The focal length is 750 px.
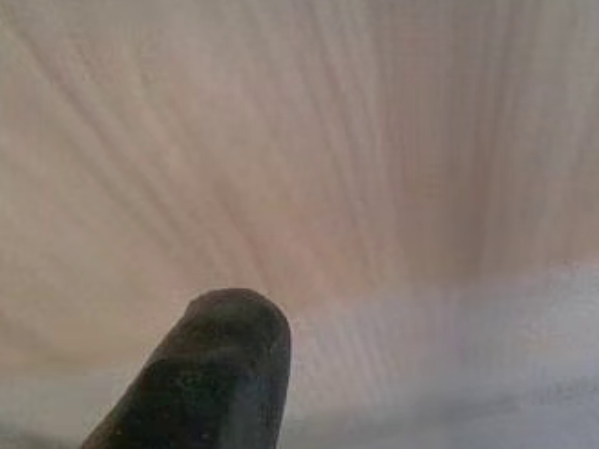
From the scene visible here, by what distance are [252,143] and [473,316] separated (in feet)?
0.789

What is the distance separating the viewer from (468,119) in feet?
0.789

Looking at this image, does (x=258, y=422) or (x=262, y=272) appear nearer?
(x=258, y=422)

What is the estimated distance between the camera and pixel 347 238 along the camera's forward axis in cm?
31.2

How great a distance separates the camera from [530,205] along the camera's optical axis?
1.006ft

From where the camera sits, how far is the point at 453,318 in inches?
16.76

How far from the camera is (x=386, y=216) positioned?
0.974 ft

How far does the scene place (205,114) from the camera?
0.222 m

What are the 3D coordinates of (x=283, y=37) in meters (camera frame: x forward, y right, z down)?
(0.197, -0.004, -0.049)

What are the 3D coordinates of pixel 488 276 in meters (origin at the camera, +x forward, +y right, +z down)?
(0.373, 0.099, 0.027)

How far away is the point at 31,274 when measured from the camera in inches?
12.03

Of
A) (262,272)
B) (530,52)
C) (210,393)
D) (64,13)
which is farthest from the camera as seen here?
(262,272)

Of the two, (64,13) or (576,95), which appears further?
(576,95)

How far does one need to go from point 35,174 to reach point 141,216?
0.041 metres

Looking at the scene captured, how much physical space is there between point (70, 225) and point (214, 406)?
0.703 feet

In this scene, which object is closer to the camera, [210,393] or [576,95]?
[210,393]

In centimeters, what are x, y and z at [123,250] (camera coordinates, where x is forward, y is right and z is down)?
(29.4, -6.7, 1.1)

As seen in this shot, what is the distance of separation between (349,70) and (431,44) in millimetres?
24

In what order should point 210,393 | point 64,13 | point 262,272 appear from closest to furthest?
point 210,393, point 64,13, point 262,272

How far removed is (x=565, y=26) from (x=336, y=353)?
0.299 m

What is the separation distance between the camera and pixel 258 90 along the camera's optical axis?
0.215 meters

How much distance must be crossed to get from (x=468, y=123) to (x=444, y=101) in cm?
1.7

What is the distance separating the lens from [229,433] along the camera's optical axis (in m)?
0.069
